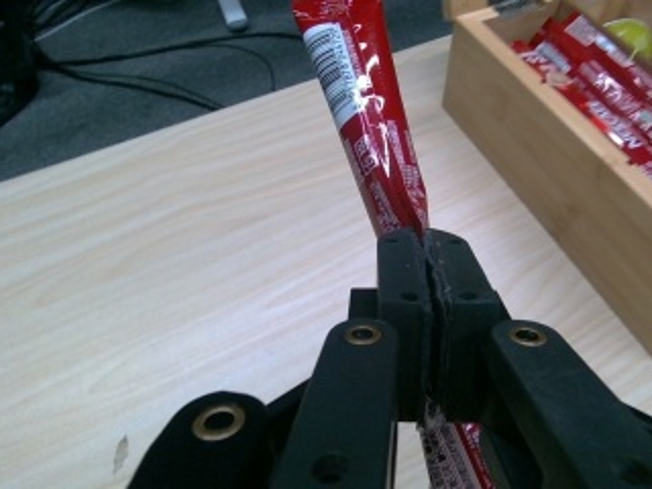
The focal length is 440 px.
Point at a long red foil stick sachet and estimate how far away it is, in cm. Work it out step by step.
Position in the image: (369, 123)
Endpoints: (334, 123), (400, 101)
Size in pixels = √((400 - 334)² + (123 - 101)²) = 70 px
Physical size ≈ 1.9 cm
Distance from the camera = focal length × physical size / size in pixels = 440 × 1.9 / 70 = 11.9 cm
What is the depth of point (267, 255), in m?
0.28
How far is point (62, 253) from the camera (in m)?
0.28
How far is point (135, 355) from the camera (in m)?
0.24
